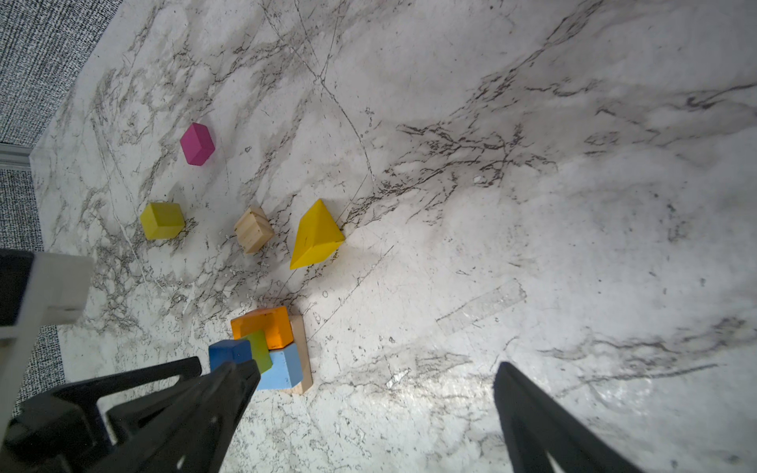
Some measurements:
With the yellow wedge and the tower compared, the object at the greater distance from the fingertips is the tower.
Between the yellow-green cube at x=162, y=220 and the tan cube at x=253, y=229, the object the gripper's fingertips would have to travel farther to reach is the yellow-green cube.
the on-screen vertical direction for getting the magenta cube at x=197, y=144 to the tan cube at x=253, y=229 is down
Relative to the yellow wedge, the magenta cube at x=197, y=144 in camera depth is farther.
If the yellow wedge were picked up and set down at the magenta cube at x=197, y=144, it would have traveled across the image to the left.
